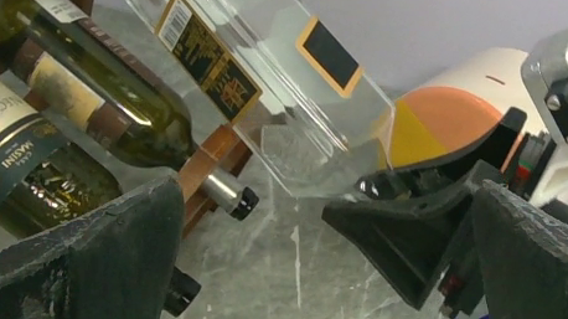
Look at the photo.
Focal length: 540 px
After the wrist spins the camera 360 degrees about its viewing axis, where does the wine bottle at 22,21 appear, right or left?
left
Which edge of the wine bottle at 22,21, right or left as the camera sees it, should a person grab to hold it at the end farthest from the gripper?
left
